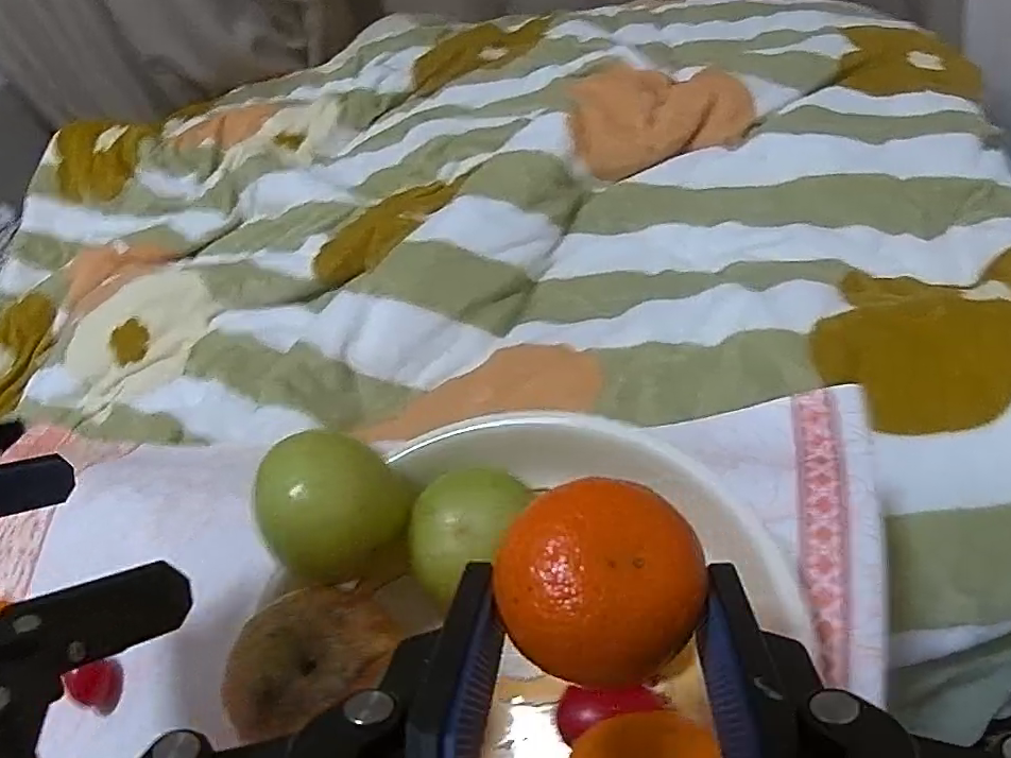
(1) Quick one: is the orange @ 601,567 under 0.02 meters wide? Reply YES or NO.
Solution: NO
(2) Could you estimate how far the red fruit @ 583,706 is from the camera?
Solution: 18.8 centimeters
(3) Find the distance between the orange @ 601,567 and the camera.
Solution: 10.2 centimeters
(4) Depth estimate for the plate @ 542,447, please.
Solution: 24.7 centimeters
